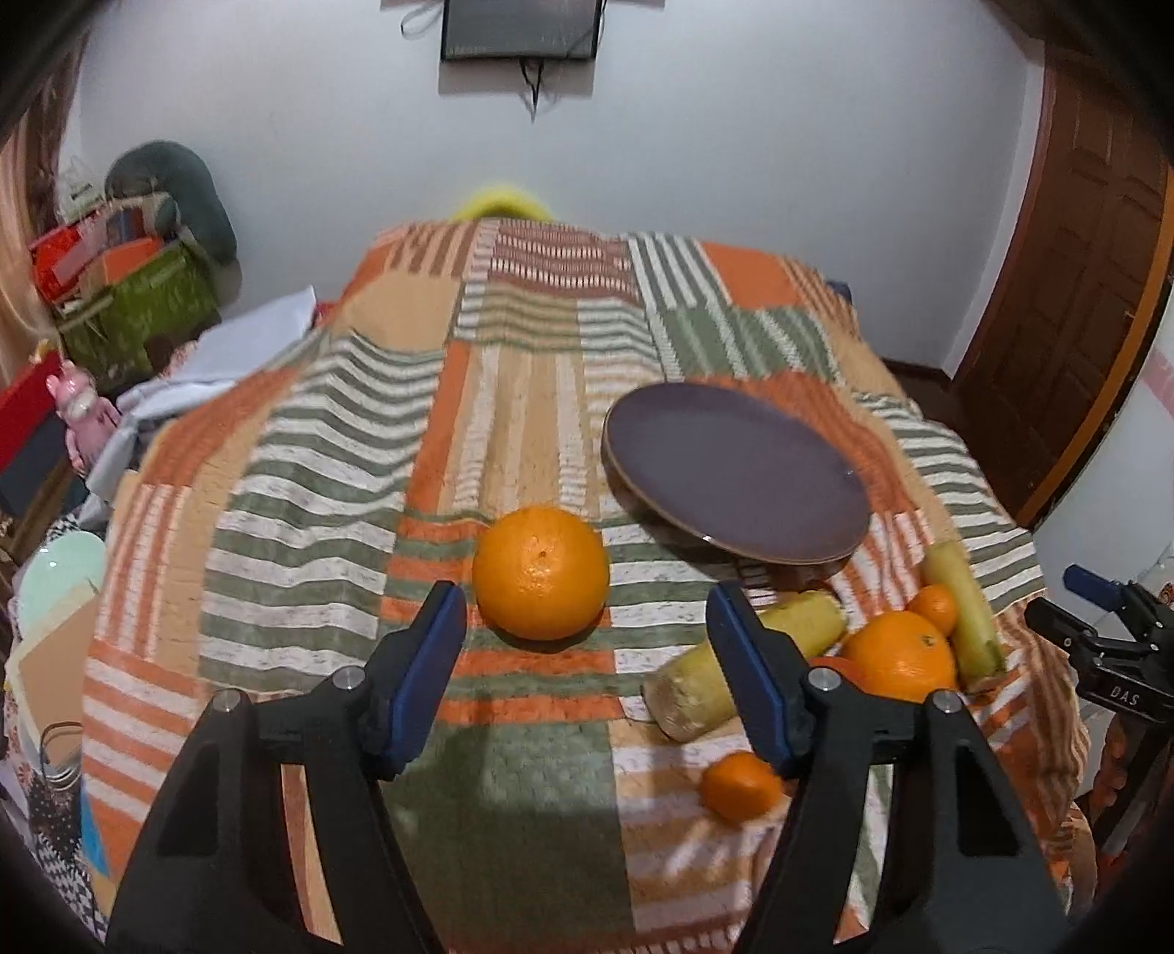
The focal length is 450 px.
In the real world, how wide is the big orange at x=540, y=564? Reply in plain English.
About 6.2 cm.
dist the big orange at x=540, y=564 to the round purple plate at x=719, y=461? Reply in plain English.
approx 16.8 cm
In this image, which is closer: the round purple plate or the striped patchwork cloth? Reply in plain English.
That would be the striped patchwork cloth.
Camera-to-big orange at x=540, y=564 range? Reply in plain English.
It's 18.9 cm away.
